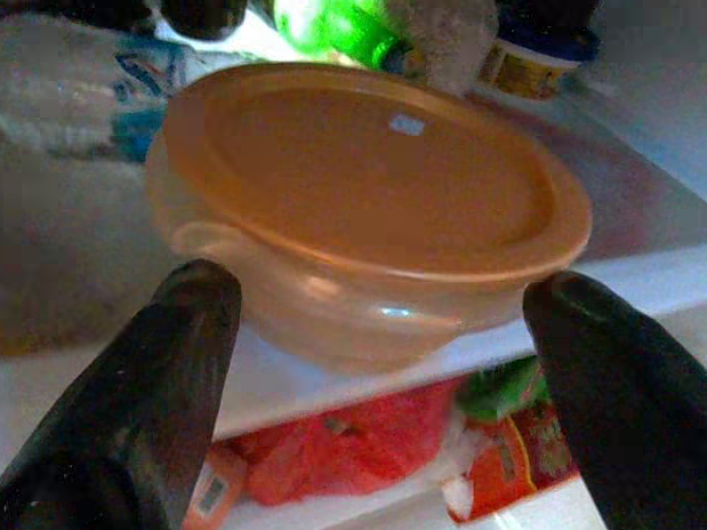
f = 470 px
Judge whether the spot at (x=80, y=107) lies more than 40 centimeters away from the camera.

No

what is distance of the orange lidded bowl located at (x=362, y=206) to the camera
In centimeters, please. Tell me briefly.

The depth is 11.7 centimeters.

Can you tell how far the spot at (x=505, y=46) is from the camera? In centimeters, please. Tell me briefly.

The spot at (x=505, y=46) sits about 34.4 centimeters away.

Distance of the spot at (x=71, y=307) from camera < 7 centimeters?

No

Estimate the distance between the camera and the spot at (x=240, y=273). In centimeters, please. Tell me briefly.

I'd estimate 10.2 centimeters.

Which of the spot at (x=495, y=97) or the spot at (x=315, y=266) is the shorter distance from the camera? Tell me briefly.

Closer: the spot at (x=315, y=266)

